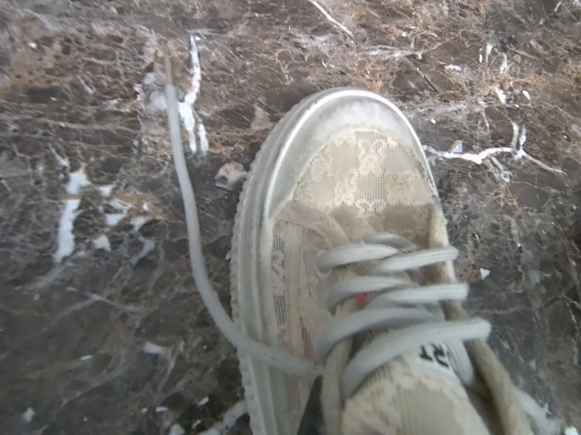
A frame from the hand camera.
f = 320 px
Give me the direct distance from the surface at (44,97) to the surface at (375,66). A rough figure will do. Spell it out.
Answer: Nineteen centimetres.
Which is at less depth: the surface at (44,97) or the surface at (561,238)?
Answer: The surface at (44,97).
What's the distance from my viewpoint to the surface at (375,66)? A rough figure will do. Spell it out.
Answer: Twenty-two centimetres.
